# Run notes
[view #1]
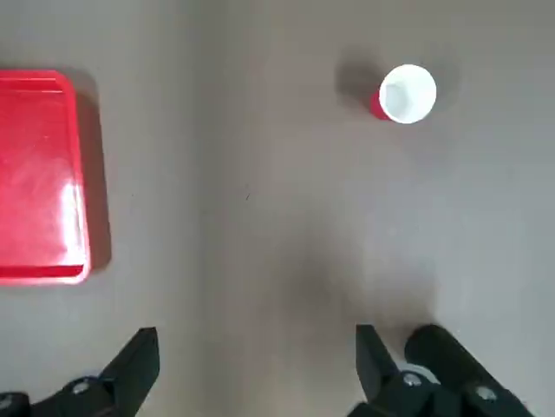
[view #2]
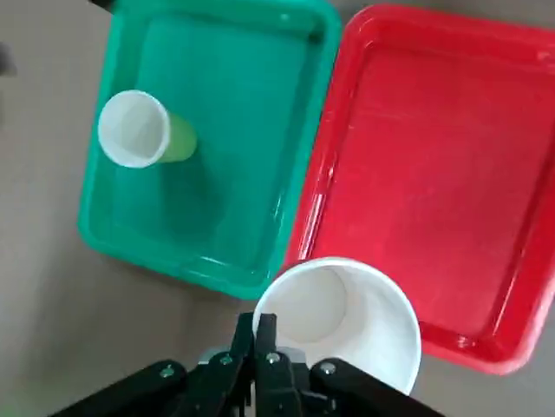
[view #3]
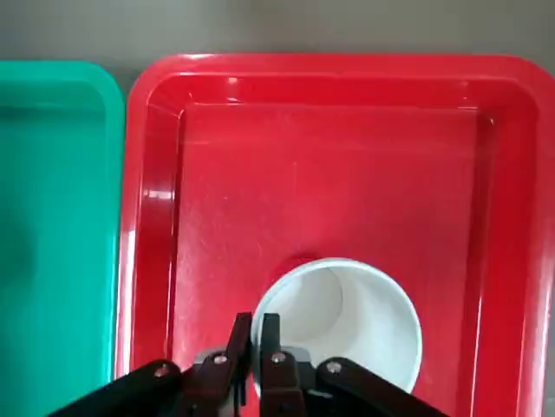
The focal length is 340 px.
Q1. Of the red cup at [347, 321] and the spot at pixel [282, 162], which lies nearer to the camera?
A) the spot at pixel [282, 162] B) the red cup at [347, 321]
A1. B

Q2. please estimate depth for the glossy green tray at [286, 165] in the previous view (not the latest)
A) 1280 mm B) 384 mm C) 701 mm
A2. B

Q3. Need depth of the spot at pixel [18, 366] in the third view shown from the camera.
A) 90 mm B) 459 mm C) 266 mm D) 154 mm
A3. C

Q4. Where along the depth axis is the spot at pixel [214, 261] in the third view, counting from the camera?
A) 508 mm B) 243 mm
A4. B

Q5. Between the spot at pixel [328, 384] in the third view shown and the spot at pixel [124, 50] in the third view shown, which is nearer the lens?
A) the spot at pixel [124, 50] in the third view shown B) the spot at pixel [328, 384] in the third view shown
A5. B

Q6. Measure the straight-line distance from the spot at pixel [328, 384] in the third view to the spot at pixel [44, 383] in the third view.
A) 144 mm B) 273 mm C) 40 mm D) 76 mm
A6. B

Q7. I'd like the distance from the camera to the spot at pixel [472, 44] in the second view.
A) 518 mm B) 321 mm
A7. B

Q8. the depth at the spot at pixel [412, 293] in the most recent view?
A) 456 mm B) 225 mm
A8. B

